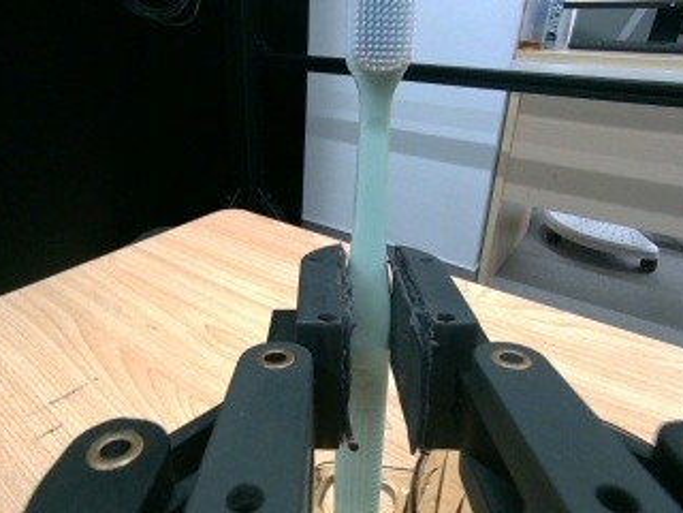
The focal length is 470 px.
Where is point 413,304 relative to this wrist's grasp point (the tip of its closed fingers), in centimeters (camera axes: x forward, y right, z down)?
(-2.6, 0.8, 0.2)

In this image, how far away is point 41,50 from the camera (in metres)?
1.126

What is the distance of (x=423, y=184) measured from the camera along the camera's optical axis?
5.034 feet

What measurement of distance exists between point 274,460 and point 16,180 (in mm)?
1431

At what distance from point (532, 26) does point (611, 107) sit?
299 millimetres

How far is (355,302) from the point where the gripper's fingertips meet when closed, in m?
0.011

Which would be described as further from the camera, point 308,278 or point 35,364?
point 35,364

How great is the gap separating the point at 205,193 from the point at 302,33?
2.102 feet

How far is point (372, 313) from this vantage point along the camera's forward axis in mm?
102

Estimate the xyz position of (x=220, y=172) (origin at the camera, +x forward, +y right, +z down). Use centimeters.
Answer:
(165.8, -43.5, -30.3)

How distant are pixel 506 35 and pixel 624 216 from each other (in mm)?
582

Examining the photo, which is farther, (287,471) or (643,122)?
(643,122)

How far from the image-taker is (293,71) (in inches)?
55.35

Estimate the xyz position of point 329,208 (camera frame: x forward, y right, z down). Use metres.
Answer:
(1.722, -0.045, -0.177)

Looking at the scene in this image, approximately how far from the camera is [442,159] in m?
1.467

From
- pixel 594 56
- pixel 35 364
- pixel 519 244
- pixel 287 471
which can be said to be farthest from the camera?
pixel 519 244

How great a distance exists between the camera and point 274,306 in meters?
0.368

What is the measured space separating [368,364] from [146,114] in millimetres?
1491

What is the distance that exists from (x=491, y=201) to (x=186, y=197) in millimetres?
1021

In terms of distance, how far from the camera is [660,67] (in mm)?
1031

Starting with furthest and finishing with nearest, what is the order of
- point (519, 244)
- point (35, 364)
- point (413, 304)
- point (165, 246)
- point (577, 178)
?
point (519, 244), point (577, 178), point (165, 246), point (35, 364), point (413, 304)

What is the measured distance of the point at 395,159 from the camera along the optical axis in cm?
155.3

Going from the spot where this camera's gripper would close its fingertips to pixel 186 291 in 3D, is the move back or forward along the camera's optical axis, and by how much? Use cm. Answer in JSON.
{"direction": "forward", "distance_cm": 27.2}

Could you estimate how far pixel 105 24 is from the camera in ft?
4.000

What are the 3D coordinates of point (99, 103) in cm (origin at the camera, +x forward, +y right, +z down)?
(127.8, -68.2, -42.9)

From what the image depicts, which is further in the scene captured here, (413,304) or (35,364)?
(35,364)

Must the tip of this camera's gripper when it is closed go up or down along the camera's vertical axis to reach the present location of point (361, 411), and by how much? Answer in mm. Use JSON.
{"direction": "down", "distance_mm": 29}
